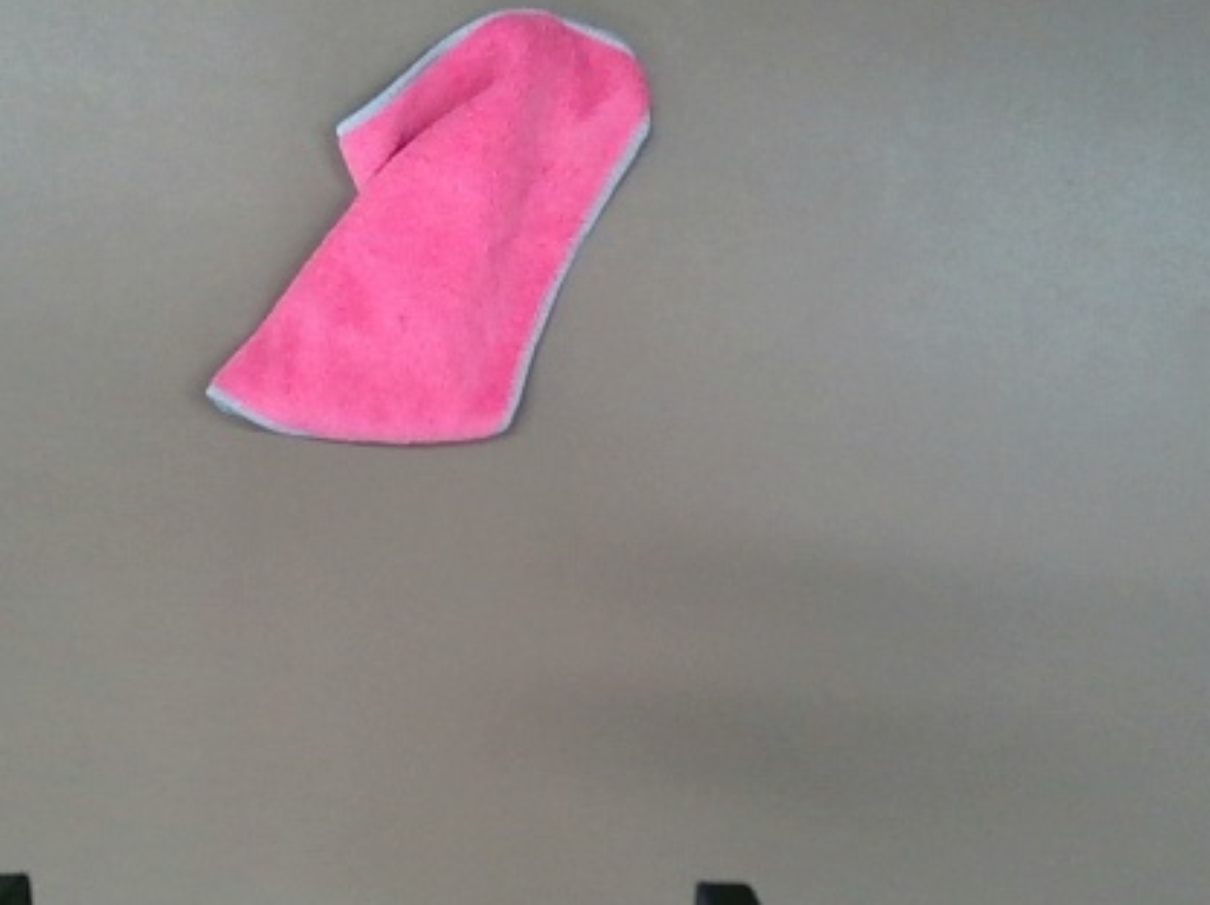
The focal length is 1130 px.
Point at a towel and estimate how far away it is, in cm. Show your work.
Pixel: (442, 248)
Edges: (343, 439), (552, 15)
Apparent size = √((552 − 343)² + (439 − 15)²) = 473 px
Physical size ≈ 22.5 cm
Depth = focal length × physical size ÷ apparent size = 1130 × 22.5 ÷ 473 = 53.8 cm
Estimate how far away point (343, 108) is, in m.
0.541
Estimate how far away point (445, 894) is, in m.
0.627
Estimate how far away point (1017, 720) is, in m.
0.615
